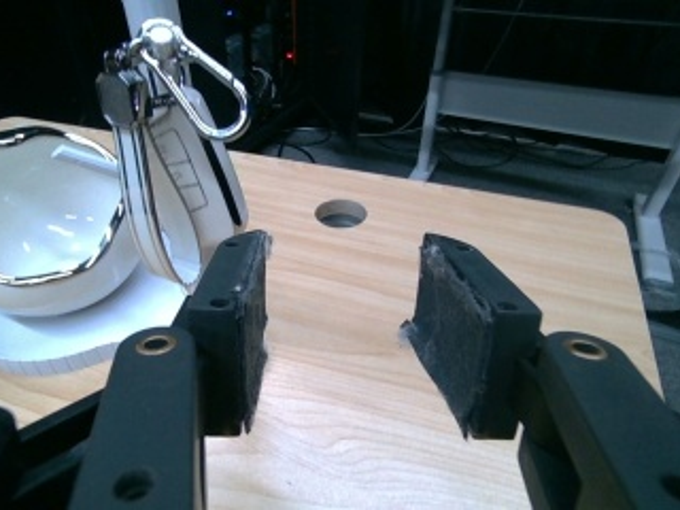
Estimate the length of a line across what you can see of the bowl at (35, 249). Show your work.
Real size ≈ 12.3 cm
Opposite edges: (6, 133), (50, 314)
Size in pixels = √((50 - 6)² + (314 - 133)²) = 186 px
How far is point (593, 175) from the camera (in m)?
1.685
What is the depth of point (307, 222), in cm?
43.5
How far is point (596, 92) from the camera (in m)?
1.360
